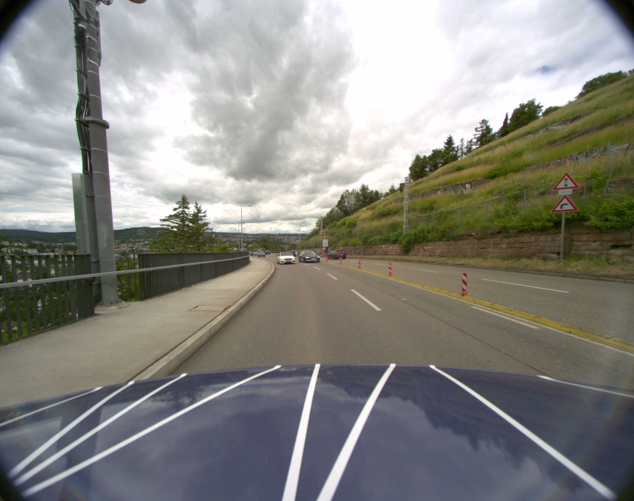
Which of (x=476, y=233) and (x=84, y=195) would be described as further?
(x=476, y=233)

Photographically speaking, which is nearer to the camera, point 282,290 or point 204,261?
point 282,290

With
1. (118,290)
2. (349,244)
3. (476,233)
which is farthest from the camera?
(349,244)

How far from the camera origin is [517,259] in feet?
39.0

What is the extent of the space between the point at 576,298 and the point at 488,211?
11.0 m

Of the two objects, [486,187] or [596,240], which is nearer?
[596,240]

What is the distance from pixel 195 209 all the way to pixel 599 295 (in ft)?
135

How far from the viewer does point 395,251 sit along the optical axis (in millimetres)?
24997

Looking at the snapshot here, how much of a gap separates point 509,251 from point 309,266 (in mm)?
15536

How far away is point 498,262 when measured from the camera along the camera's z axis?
42.3ft

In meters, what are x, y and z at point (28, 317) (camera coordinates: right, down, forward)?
(-4.65, 1.03, 3.58)

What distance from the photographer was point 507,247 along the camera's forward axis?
12598 mm

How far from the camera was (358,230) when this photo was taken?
3640 cm

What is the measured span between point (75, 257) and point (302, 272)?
12.8m

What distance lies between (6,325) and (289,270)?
51.8 ft

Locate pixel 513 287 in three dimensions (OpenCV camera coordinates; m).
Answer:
(7.15, 1.26, 8.17)

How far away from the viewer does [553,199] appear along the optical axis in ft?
38.7

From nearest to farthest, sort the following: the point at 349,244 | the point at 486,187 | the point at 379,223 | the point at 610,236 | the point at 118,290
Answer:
the point at 118,290, the point at 610,236, the point at 486,187, the point at 379,223, the point at 349,244

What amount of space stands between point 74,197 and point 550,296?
12.5 meters

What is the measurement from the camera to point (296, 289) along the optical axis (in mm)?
9569

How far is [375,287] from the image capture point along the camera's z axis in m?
9.32

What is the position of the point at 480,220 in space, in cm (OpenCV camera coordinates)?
(1188, -236, 1635)

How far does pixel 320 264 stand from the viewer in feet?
77.0
